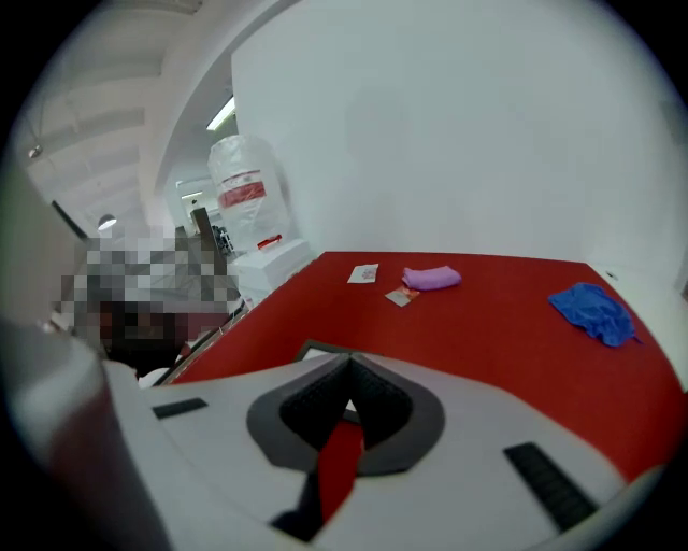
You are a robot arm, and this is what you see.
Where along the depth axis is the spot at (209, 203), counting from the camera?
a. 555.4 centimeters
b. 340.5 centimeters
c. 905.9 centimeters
b

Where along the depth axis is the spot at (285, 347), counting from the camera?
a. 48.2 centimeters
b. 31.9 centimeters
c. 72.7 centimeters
b

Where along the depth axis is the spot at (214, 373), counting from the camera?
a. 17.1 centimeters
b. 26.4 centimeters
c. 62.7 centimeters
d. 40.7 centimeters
b

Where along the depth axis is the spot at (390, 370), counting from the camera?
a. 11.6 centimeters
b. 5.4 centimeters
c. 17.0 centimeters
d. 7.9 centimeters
d

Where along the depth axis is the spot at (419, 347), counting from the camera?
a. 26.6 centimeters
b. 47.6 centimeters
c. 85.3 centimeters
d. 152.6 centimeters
a

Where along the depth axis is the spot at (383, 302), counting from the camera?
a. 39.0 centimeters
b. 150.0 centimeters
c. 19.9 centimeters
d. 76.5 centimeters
a

